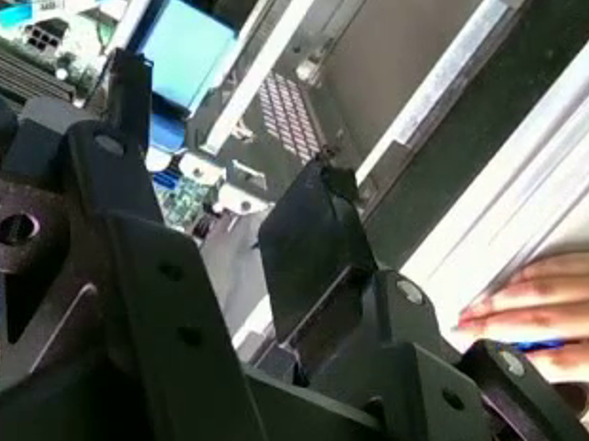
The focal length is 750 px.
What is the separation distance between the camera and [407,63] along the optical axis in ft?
0.903

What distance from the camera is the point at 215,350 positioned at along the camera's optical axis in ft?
0.265

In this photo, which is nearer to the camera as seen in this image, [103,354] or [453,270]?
[103,354]

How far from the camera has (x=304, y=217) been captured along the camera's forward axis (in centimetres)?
14.7

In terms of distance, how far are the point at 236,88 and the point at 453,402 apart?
5.39 inches

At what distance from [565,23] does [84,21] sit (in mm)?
214

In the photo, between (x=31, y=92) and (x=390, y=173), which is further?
(x=31, y=92)

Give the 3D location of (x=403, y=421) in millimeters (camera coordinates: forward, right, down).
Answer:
(93, 13, 24)

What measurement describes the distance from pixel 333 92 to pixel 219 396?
0.274 meters

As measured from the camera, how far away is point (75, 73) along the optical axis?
339mm

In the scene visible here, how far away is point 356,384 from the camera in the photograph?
109mm

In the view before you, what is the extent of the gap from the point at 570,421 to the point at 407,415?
0.037m

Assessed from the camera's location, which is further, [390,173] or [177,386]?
[390,173]

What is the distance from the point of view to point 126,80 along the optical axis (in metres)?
0.137

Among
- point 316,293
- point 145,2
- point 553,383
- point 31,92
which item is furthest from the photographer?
point 553,383

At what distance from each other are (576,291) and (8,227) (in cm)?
38.1

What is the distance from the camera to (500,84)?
202 mm

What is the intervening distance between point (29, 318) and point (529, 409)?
0.241 feet

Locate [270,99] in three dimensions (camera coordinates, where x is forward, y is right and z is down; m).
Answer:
(0.310, -0.010, -0.050)

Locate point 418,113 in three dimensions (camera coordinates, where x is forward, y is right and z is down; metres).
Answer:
(0.210, 0.033, -0.029)

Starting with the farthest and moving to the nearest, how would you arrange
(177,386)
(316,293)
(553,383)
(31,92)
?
(553,383), (31,92), (316,293), (177,386)

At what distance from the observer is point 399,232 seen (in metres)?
0.222

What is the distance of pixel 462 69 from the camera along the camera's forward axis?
205 mm
